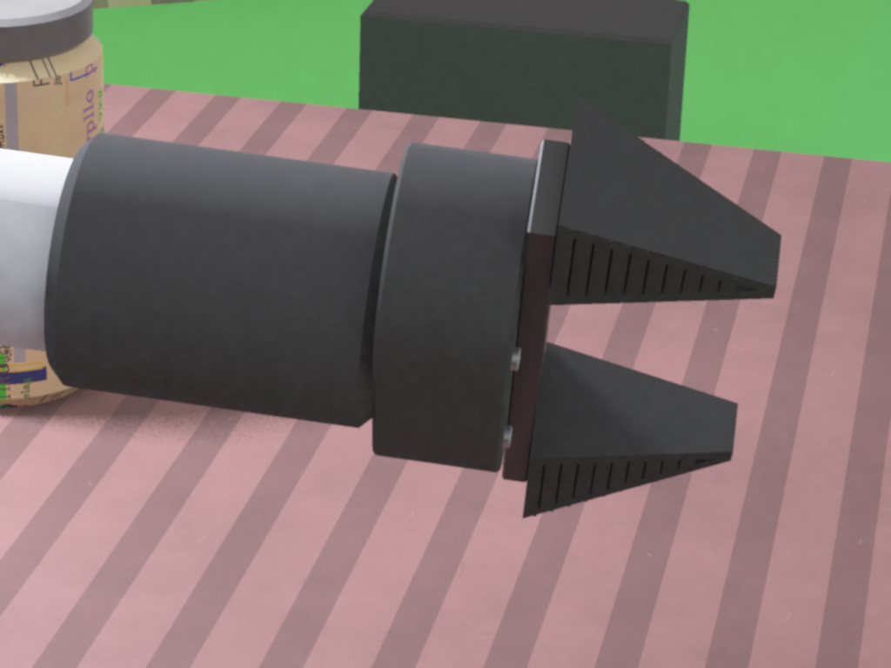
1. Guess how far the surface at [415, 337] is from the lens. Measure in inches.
21.3 inches
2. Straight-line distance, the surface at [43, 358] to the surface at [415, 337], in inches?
15.5 inches
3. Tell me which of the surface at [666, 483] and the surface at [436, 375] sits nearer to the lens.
the surface at [436, 375]
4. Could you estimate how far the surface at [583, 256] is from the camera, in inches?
20.6 inches
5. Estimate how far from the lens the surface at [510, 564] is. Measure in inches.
32.7 inches
